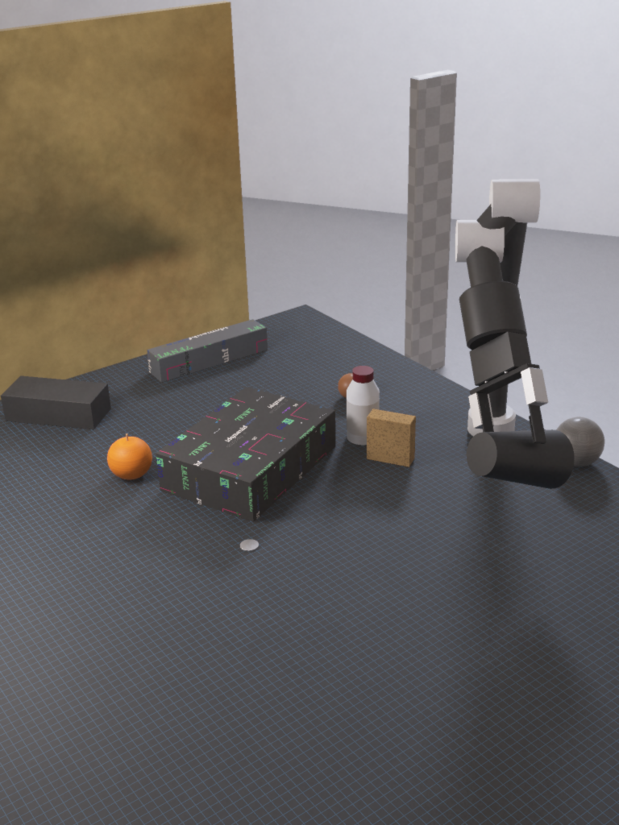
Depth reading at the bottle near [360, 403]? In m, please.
1.49 m
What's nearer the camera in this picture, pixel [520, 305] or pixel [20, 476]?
Pixel [520, 305]
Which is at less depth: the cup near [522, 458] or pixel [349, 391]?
The cup near [522, 458]
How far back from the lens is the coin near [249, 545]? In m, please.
1.32 m
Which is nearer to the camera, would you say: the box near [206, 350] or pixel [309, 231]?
The box near [206, 350]
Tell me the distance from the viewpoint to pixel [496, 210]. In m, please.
1.27 m
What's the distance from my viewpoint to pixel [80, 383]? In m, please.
1.62 m
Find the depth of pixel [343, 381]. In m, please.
1.63 m
